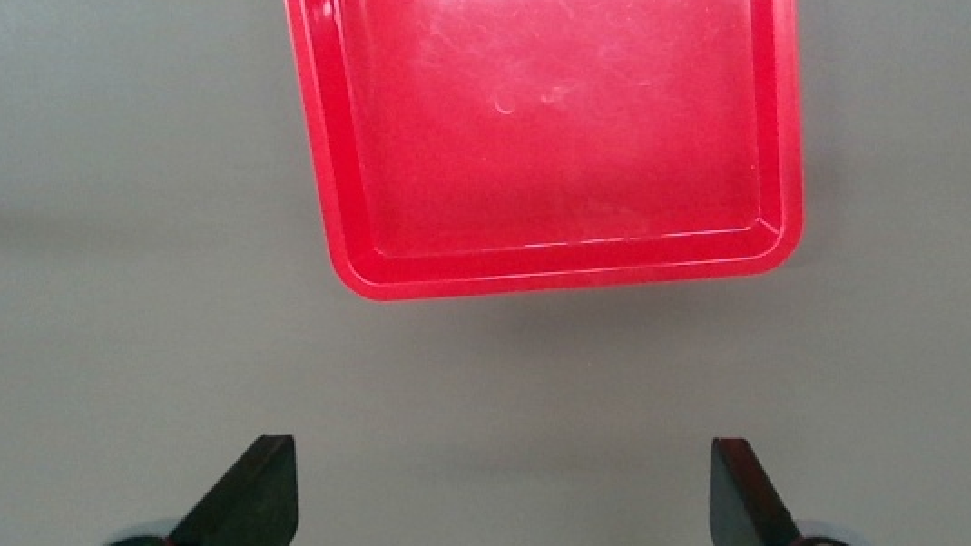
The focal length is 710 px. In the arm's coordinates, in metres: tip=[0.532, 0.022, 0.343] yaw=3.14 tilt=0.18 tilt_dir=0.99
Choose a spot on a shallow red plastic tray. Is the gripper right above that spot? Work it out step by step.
Shallow red plastic tray: at (550, 78)
Spot straight below the gripper: (582, 160)
Offset right in the picture ≈ -0.022 m
Offset up in the picture ≈ 0.058 m
Picture right, in the arm's axes = (cos(yaw), sin(yaw)) = (cos(3.14), sin(3.14)) = (-1.000, 0.002)
Picture up, in the arm's axes = (-sin(yaw), cos(yaw)) = (-0.002, -1.000)
Move = offset right × picture right + offset up × picture up = -0.022 × (-1.000, 0.002) + 0.058 × (-0.002, -1.000) = (0.022, -0.058) m
Target = tip + move = (0.532, 0.022) + (0.022, -0.058) = (0.554, -0.036) m
Length of the move = √(0.022² + (-0.058)²) = 0.062 m
Lined up (within 0.02 m)? 0.062 ≥ 0.02, so no
